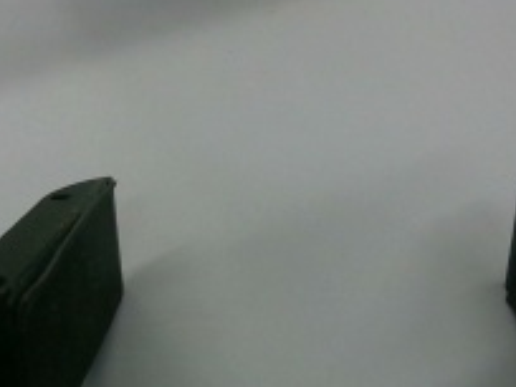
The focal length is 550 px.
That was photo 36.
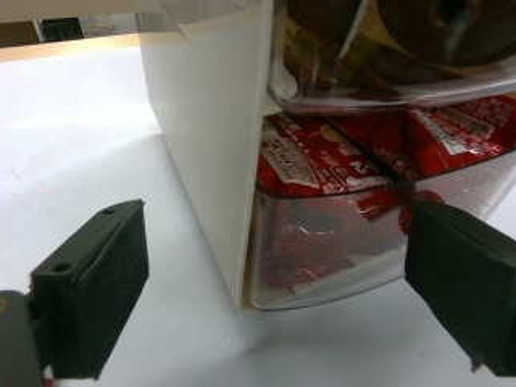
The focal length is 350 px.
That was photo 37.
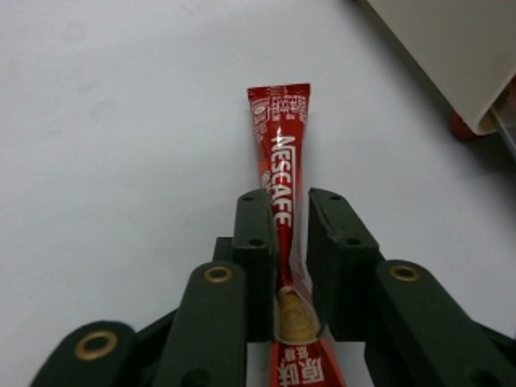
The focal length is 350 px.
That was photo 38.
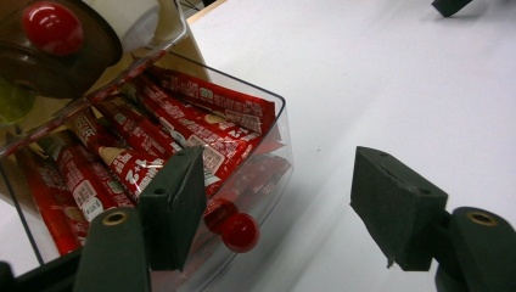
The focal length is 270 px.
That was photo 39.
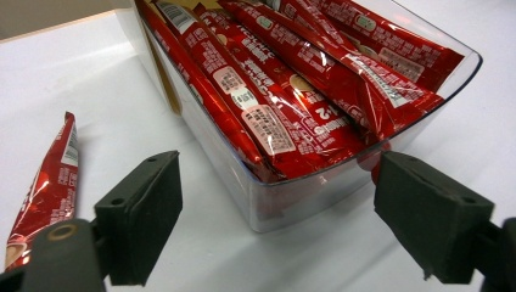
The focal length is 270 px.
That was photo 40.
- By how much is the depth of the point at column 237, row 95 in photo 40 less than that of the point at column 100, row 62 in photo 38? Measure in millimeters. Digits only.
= 57
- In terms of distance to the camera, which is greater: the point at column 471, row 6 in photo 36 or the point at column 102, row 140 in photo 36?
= point at column 471, row 6 in photo 36
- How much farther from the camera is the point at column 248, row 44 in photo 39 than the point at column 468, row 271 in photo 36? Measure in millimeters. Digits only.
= 252
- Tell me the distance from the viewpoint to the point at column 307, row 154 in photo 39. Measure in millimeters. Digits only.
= 204
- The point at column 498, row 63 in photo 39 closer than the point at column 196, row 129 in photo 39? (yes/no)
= no
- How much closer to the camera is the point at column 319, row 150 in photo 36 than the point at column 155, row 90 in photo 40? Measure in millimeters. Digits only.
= 103
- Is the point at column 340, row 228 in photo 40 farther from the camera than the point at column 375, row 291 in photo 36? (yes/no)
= yes
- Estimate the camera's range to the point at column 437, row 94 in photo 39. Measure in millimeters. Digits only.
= 212
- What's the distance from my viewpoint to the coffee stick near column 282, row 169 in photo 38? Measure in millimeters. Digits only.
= 109
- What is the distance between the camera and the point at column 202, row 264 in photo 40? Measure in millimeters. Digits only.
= 126
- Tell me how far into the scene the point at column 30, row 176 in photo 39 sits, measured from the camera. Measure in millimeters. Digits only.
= 142
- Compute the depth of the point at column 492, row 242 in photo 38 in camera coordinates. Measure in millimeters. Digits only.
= 120
